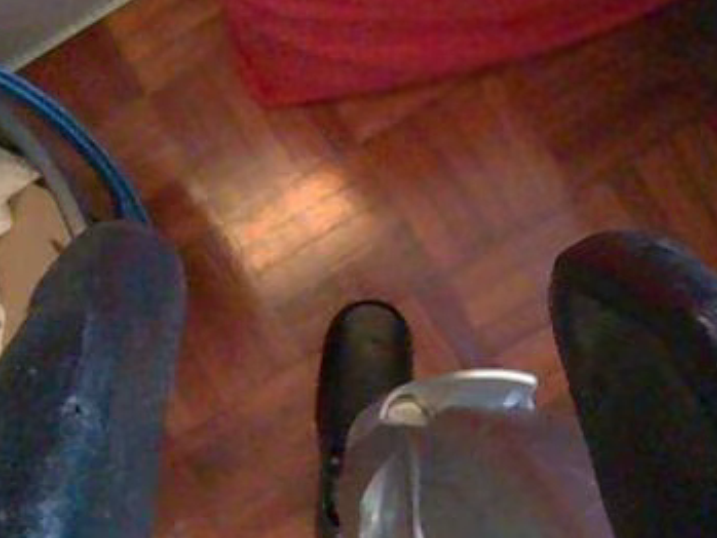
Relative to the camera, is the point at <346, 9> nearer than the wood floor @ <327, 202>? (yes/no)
yes

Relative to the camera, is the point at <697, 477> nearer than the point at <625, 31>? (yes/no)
yes

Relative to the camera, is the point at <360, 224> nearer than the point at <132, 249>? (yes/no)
no

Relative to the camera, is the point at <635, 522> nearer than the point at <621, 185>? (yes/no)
yes

